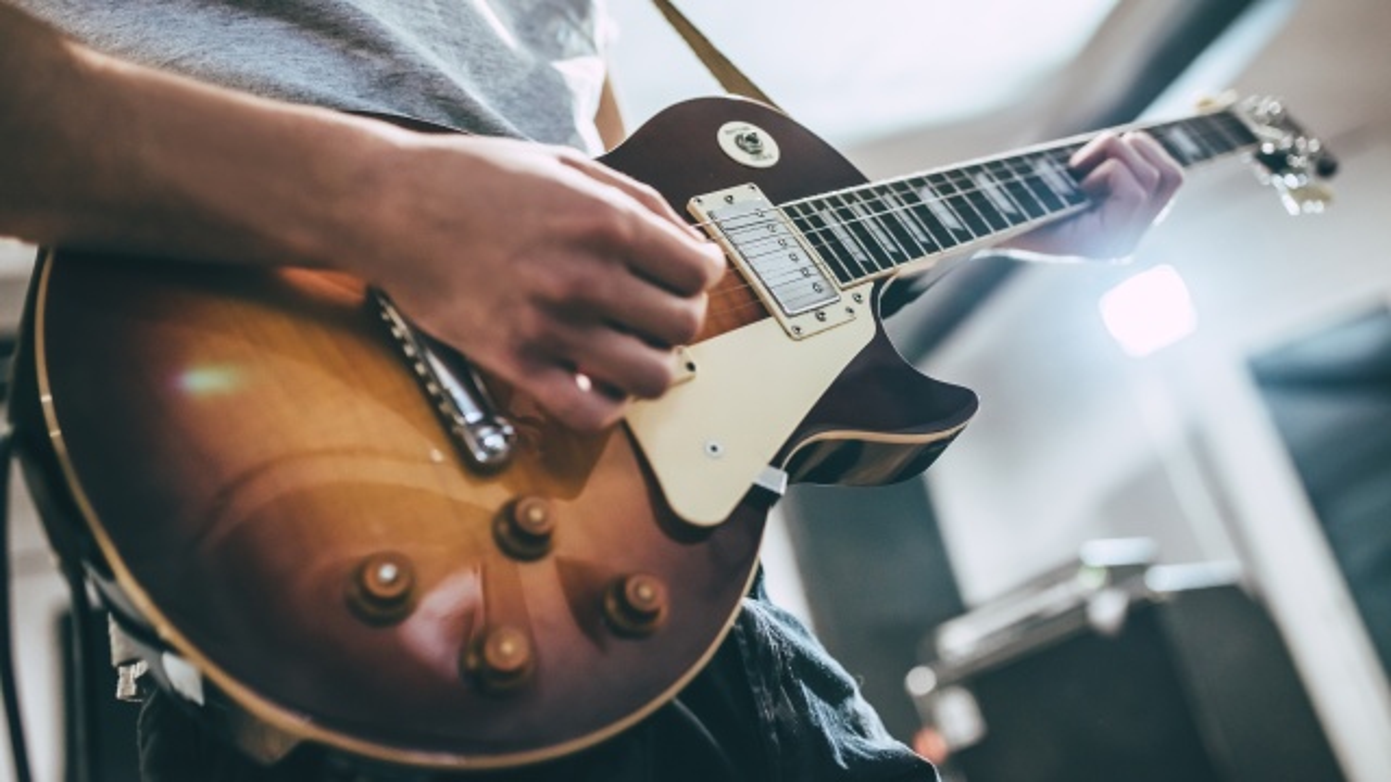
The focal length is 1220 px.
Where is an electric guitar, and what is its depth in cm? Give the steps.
Location: (479, 500)
Endpoints: (98, 576), (1316, 196)
Size in the image = √((1316 − 98)² + (576 − 196)²) = 1276 px
Actual size ≈ 80.0 cm
Depth = focal length × actual size ÷ size in the image = 1220 × 80.0 ÷ 1276 = 76.5 cm
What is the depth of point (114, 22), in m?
0.880
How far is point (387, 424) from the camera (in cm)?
78.1
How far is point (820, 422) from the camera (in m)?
0.974
